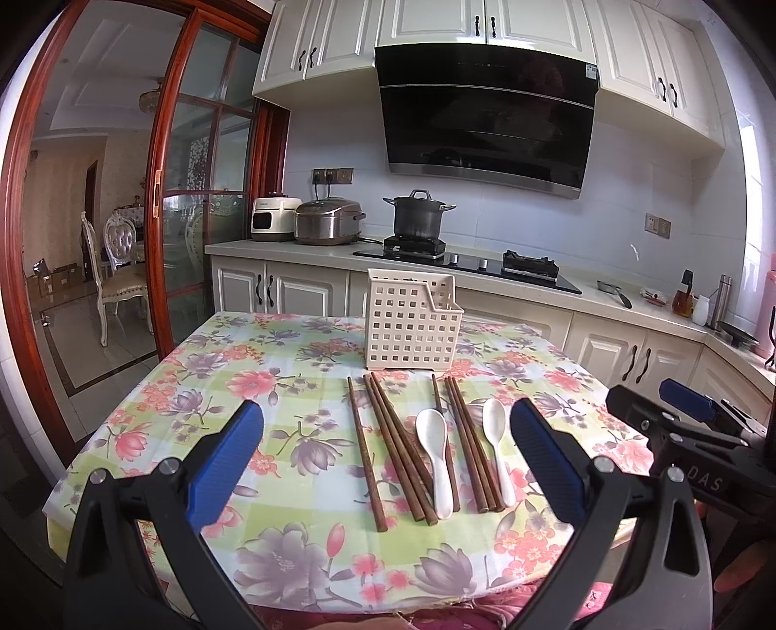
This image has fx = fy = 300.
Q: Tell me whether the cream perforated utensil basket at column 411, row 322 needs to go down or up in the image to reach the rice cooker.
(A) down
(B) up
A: (B)
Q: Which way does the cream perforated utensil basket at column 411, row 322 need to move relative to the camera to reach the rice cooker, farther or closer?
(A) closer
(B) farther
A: (B)
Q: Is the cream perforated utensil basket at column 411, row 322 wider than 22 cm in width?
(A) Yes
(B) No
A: (B)
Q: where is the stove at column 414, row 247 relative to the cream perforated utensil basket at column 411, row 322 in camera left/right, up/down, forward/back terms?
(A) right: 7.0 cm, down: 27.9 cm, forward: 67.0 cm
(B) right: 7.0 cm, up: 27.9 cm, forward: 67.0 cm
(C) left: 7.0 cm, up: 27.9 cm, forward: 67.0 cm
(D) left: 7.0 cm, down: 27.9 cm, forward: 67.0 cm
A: (B)
